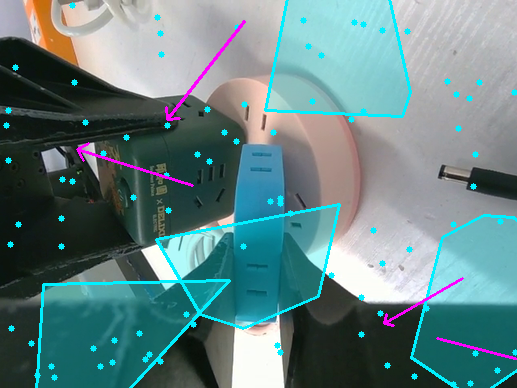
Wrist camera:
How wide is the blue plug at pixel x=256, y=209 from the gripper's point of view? 1.6 cm
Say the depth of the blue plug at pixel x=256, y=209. 11.4 cm
